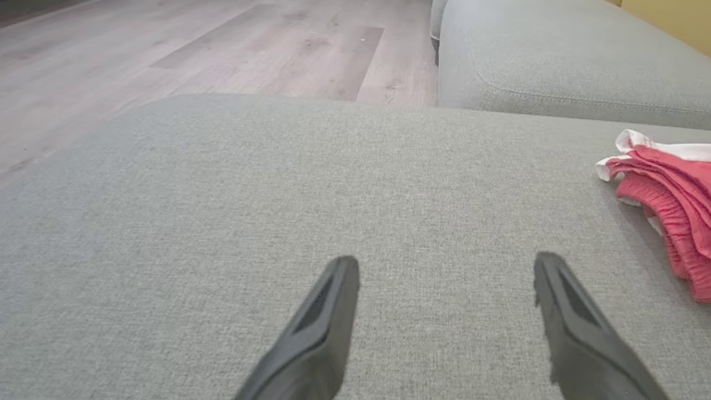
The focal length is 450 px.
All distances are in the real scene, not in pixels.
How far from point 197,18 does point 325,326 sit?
100.39 inches

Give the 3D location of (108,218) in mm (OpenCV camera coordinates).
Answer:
(-149, 12, 308)

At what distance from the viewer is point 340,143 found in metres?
0.386

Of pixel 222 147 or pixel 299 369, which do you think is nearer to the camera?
pixel 299 369

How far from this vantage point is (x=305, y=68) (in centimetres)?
176.8

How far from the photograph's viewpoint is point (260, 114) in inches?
17.68

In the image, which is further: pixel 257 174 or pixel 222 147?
pixel 222 147

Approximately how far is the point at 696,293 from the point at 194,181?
1.055 ft

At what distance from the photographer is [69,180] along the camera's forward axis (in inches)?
14.23

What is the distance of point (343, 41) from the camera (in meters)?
2.146

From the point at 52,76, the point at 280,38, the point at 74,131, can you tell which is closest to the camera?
the point at 74,131

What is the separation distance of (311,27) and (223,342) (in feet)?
7.511

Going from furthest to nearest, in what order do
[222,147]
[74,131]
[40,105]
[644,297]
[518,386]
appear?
[40,105], [74,131], [222,147], [644,297], [518,386]

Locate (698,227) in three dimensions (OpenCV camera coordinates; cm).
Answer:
(18.1, 1.4, 21.0)

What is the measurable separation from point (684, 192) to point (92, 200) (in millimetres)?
369

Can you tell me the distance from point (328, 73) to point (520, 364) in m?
1.646

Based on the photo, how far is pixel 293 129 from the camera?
1.370 feet

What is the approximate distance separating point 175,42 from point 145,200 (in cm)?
187.1

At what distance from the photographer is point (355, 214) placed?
29.5 centimetres

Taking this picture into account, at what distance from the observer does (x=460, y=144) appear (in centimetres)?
37.9

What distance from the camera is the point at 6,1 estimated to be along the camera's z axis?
252.1 centimetres

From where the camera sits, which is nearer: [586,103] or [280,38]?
[586,103]

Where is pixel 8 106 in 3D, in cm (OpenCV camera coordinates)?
(-94.3, -25.3, 142.4)
